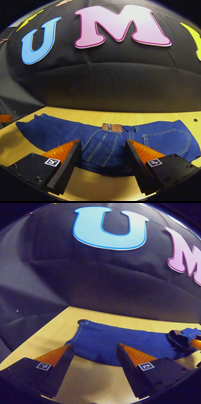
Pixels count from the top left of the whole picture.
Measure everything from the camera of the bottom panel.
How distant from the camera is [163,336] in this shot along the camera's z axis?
318 mm

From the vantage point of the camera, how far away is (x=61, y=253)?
0.284m

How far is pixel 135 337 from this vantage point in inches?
12.22

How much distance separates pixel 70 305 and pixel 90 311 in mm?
116

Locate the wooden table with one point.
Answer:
[88, 381]

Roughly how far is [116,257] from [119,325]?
0.318m

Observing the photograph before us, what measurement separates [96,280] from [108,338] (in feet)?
0.863

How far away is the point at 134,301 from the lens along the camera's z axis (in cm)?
40.1

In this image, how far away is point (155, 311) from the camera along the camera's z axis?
0.416m

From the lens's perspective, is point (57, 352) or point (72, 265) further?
point (72, 265)

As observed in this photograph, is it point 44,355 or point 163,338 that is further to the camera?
point 163,338

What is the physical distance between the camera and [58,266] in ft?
1.073

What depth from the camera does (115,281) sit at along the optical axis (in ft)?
1.156

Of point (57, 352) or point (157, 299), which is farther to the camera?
point (157, 299)

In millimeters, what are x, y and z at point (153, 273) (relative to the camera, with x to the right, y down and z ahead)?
(216, -140, 299)

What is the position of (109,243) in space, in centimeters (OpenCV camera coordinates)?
(3.5, -24.1, 24.9)

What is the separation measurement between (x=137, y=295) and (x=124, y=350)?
31.6cm

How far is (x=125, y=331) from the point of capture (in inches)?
13.44
